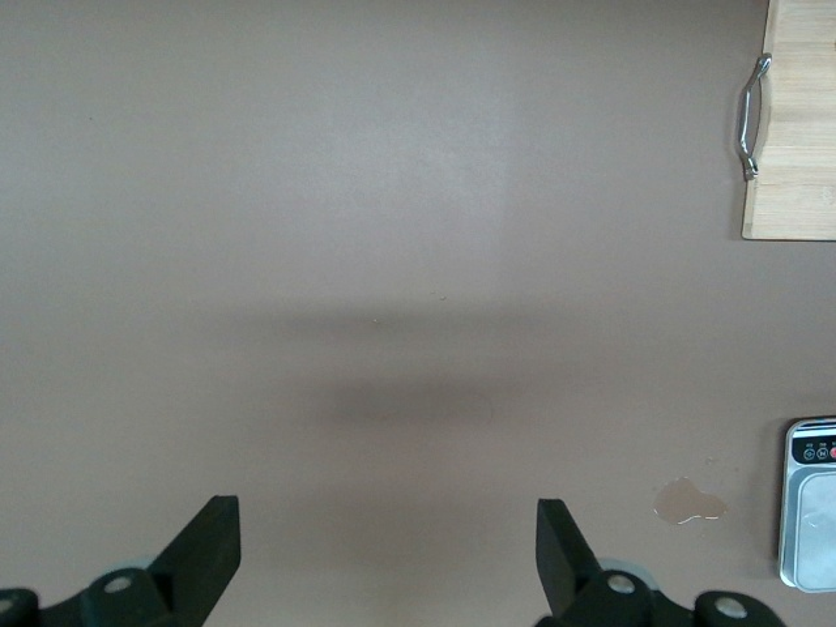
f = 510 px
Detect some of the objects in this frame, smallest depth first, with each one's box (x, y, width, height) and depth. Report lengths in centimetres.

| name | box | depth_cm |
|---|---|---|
| wooden tray | [743, 0, 93, 240] | 51.0 |
| silver kitchen scale | [779, 417, 57, 176] | 55.3 |

